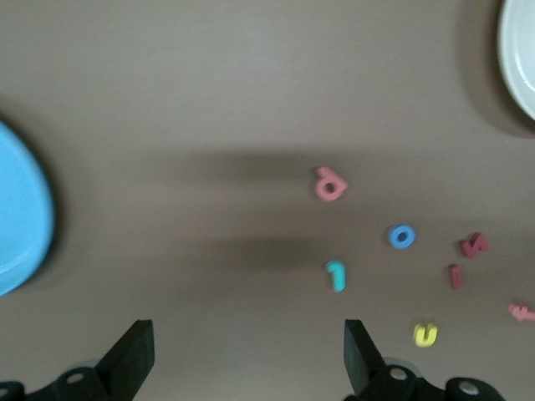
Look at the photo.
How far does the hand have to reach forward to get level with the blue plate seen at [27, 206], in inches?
About 5 inches.
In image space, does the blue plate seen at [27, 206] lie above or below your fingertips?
The blue plate seen at [27, 206] appears above the fingertips in the image.
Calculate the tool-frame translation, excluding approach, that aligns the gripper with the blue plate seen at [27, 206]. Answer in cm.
You'd move 21 centimeters left and 5 centimeters up.
